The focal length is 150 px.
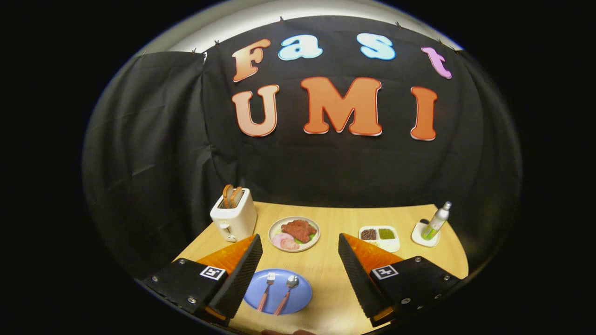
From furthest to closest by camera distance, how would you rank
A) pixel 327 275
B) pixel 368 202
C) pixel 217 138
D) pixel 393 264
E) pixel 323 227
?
pixel 217 138
pixel 368 202
pixel 323 227
pixel 327 275
pixel 393 264

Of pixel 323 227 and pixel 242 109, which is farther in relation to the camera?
pixel 242 109

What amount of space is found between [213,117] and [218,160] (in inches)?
13.12

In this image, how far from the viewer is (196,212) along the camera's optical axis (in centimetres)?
80.3

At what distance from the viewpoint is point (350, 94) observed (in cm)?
53.5

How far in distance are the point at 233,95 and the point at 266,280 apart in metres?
0.969

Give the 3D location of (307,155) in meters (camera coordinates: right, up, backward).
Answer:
(0.026, 0.100, -0.732)

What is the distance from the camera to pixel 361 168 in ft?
2.221

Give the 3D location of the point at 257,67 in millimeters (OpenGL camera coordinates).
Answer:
(-225, 623, -573)

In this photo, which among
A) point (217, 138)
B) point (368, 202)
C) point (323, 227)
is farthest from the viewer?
point (217, 138)

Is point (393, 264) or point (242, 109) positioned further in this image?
point (242, 109)

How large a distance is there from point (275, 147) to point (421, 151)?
726 mm

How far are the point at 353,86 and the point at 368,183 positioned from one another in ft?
1.700

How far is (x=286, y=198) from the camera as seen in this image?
0.913 metres

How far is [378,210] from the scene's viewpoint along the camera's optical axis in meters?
0.641

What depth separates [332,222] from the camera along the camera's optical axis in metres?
0.608

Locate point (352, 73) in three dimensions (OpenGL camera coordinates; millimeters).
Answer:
(215, 488, -488)

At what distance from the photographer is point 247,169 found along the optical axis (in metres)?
0.910

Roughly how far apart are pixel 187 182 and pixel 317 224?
817 millimetres

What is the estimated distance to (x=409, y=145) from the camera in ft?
1.825

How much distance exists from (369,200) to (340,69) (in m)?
0.746

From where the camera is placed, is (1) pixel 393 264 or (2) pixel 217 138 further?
(2) pixel 217 138

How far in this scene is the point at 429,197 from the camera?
62.7 cm
